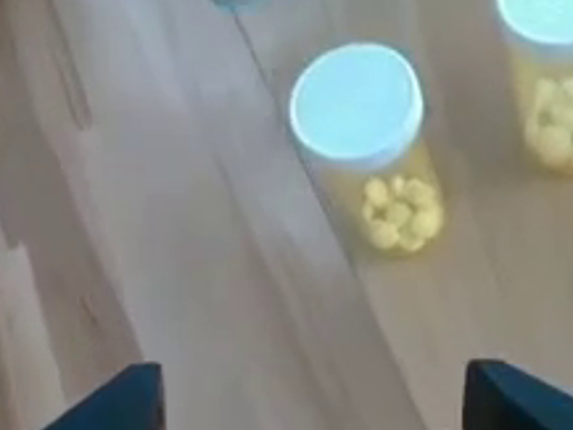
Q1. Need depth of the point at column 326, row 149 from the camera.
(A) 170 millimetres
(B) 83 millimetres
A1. (A)

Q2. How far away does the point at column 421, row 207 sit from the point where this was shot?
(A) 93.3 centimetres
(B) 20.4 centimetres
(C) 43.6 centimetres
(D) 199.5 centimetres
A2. (B)

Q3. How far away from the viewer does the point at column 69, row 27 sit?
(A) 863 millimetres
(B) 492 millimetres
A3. (B)

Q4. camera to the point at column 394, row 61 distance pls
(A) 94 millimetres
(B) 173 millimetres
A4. (B)

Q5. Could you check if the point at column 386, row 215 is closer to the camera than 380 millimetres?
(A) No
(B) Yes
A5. (B)

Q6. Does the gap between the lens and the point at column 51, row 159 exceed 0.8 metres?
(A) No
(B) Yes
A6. (A)

